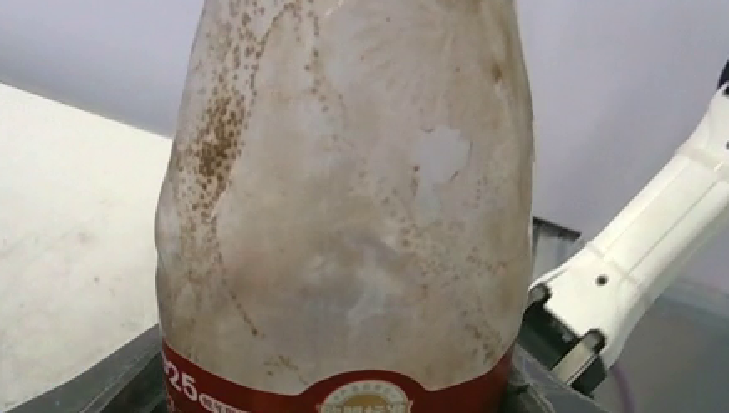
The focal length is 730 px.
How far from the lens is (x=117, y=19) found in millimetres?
801

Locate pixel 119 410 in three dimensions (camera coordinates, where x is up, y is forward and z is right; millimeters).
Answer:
(-28, 98, -34)

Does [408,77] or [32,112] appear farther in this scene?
[32,112]

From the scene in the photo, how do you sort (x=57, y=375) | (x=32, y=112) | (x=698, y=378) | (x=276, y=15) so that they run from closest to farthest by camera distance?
(x=276, y=15) < (x=57, y=375) < (x=698, y=378) < (x=32, y=112)

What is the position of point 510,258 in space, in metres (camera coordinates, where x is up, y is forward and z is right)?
(-0.007, 0.100, 0.020)

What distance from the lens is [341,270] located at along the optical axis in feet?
0.29

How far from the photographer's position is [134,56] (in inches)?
32.39

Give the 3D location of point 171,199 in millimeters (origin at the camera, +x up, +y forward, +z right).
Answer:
(1, 97, -26)

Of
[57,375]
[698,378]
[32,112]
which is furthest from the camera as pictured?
[32,112]

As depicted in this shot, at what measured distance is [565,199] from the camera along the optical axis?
77.2cm

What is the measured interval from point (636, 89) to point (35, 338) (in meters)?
0.57

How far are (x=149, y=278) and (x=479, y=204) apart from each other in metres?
0.58

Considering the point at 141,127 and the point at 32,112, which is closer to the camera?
the point at 32,112

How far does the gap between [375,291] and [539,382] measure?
33mm

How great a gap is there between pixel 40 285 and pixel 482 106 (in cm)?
59.6

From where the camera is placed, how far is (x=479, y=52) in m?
0.09

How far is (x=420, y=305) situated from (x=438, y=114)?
24 mm

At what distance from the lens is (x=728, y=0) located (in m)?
0.62

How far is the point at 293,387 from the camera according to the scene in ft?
0.31

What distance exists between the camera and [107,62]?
83.6 cm

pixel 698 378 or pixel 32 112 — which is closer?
pixel 698 378

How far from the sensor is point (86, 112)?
2.652 feet

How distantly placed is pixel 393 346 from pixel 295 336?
1.3 centimetres
